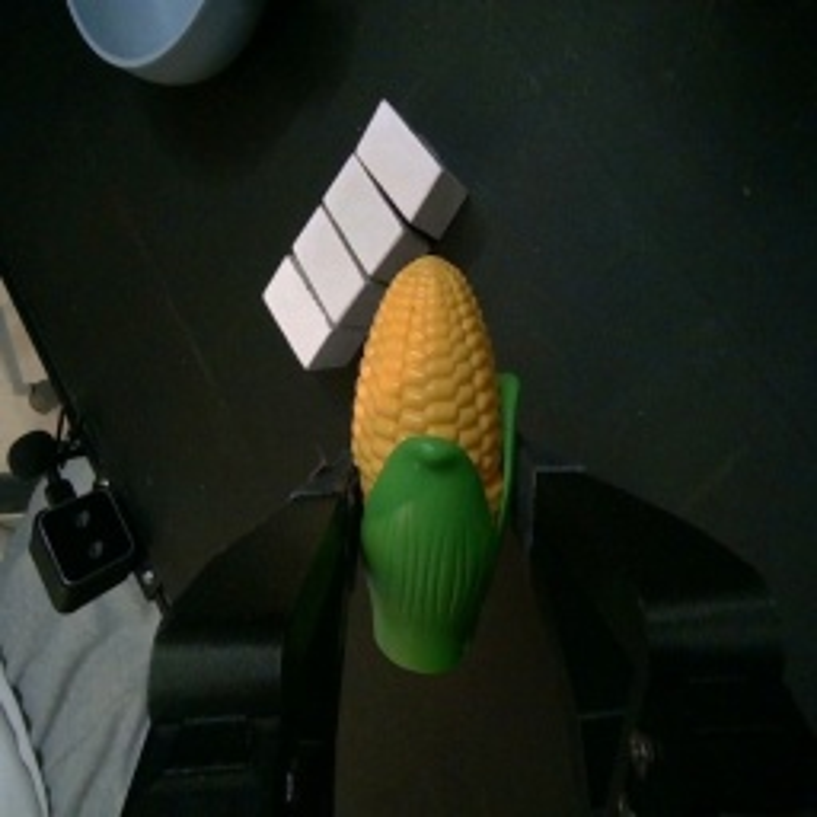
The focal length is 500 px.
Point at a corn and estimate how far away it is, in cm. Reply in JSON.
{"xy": [426, 416], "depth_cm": 10.4}
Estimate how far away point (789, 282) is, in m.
0.172
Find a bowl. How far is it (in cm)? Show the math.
Position in the image: (161, 27)
Endpoints: (87, 43), (244, 43)
Size in pixels = 244 − 87 = 157 px
Actual size ≈ 7.8 cm
Distance = focal length × actual size ÷ size in pixels = 500 × 7.8 ÷ 157 = 24.8 cm
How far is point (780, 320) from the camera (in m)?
0.174
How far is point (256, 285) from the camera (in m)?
0.271
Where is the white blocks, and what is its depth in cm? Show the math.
Position in the image: (359, 224)
Endpoints: (344, 238), (387, 205)
Size in pixels = √((387 − 344)² + (238 − 205)²) = 54 px
Actual size ≈ 2.1 cm
Distance = focal length × actual size ÷ size in pixels = 500 × 2.1 ÷ 54 = 19.4 cm
